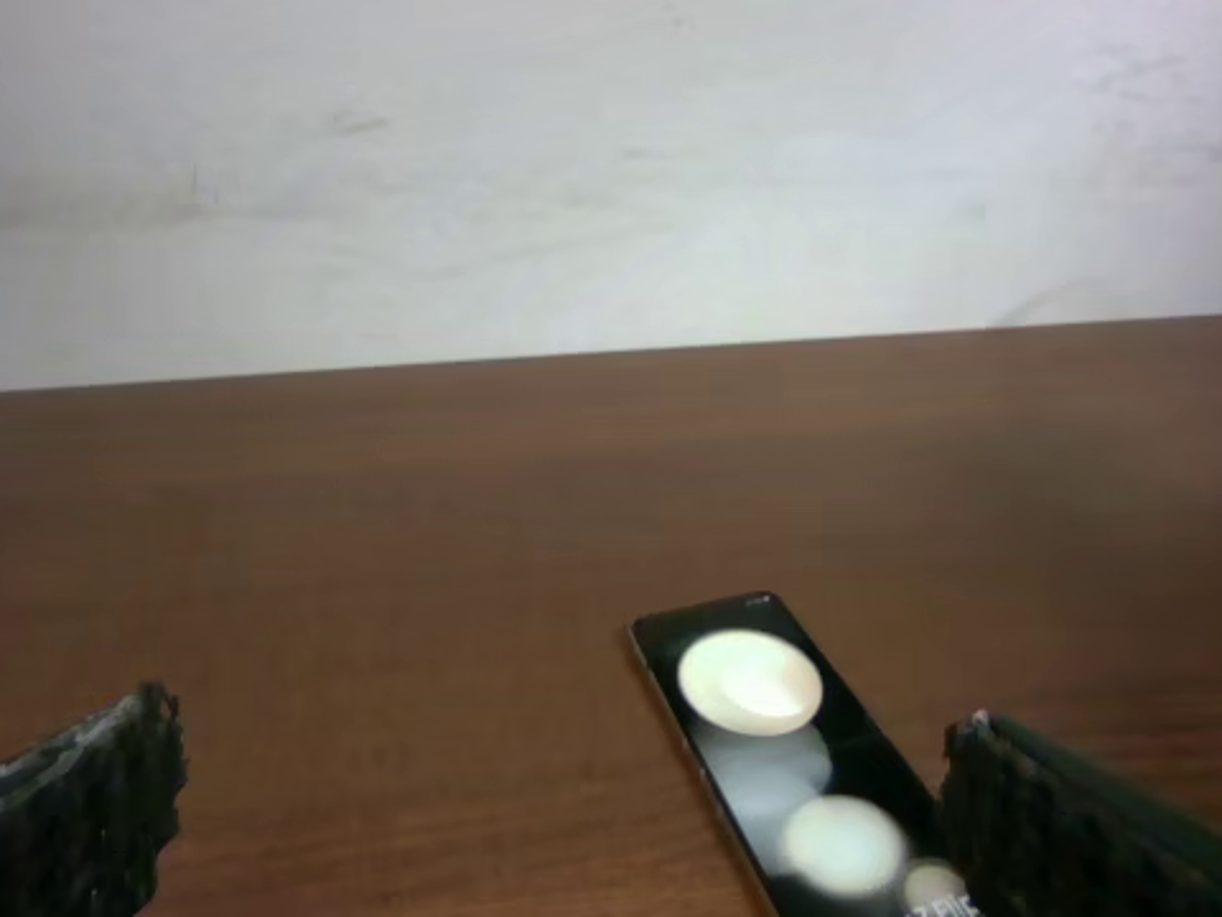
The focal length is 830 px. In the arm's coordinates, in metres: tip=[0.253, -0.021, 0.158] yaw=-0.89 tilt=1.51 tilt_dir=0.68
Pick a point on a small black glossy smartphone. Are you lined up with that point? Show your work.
Small black glossy smartphone: at (823, 801)
Where the gripper would land if it went straight down: below the picture
Gap right in the picture ≈ 0.079 m
Gap up in the picture ≈ 0.123 m
Picture right, in the arm's axes = (cos(yaw), sin(yaw)) = (cos(-0.89), sin(-0.89)) = (0.629, -0.777)
Picture up, in the arm's axes = (-sin(yaw), cos(yaw)) = (0.777, 0.629)
Move = gap right * picture right + gap up * picture up = 0.079 * (0.629, -0.777) + 0.123 * (0.777, 0.629) = (0.145, 0.016) m
New position = tip + move = (0.253, -0.021) + (0.145, 0.016) = (0.398, -0.005) m
Length of the move = sqrt(0.145^2 + 0.016^2) = 0.146 m
Lined up (within 0.02 m)? 0.146 >= 0.02, so no
